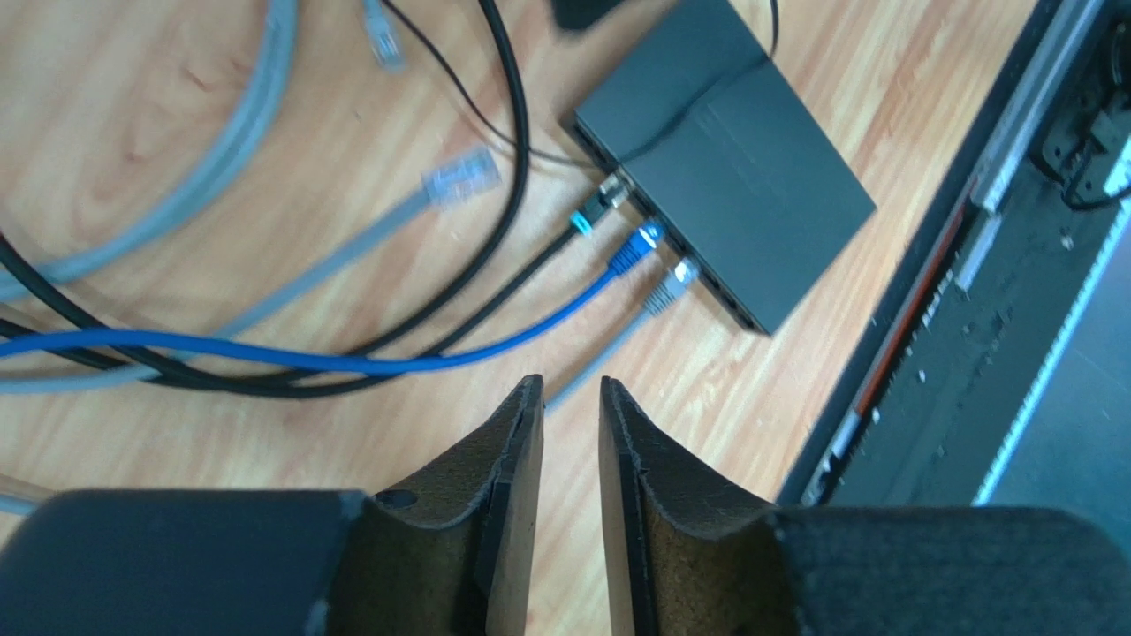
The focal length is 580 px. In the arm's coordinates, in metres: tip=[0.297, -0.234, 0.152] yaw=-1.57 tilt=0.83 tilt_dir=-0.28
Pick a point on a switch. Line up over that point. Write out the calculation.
Switch: at (730, 159)
Going straight down, the gripper lands at: (487, 335)
Gap right in the picture: about 0.119 m
Gap up in the picture: about 0.090 m
Picture right, in the arm's axes = (cos(yaw), sin(yaw)) = (cos(-1.57), sin(-1.57)) = (0.001, -1.000)
Picture up, in the arm's axes = (-sin(yaw), cos(yaw)) = (1.000, 0.001)
Move = gap right * picture right + gap up * picture up = 0.119 * (0.001, -1.000) + 0.090 * (1.000, 0.001) = (0.090, -0.119) m
Target = tip + move = (0.297, -0.234) + (0.090, -0.119) = (0.387, -0.353) m
Distance to move = sqrt(0.090^2 + (-0.119)^2) = 0.149 m
Lined up to begin with (within 0.02 m)? 0.149 >= 0.02, so no
